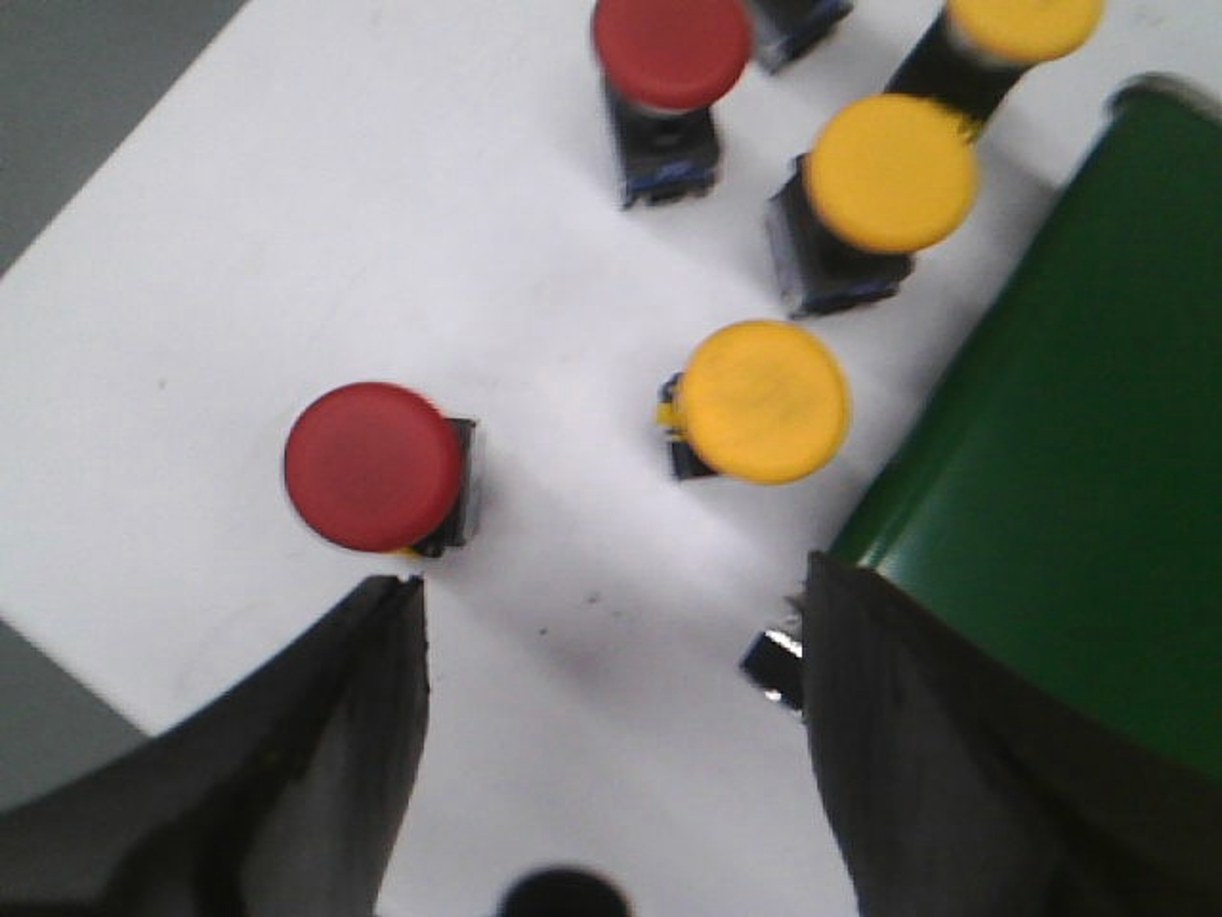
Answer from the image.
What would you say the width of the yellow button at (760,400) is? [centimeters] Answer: 3.9 cm
